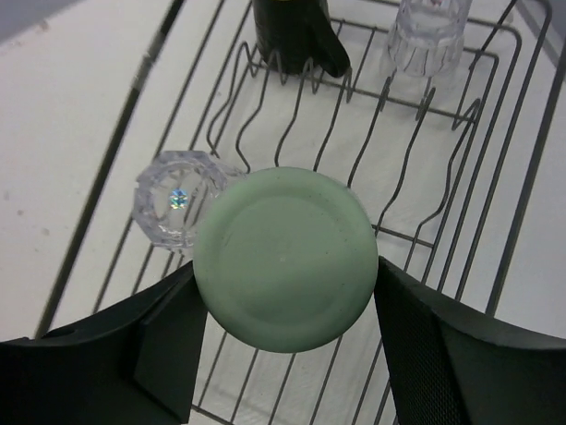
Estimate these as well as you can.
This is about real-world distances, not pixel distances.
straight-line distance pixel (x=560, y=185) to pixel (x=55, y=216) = 19 inches.
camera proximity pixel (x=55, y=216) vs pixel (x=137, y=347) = Pixel (x=137, y=347).
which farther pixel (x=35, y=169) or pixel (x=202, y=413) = Pixel (x=35, y=169).
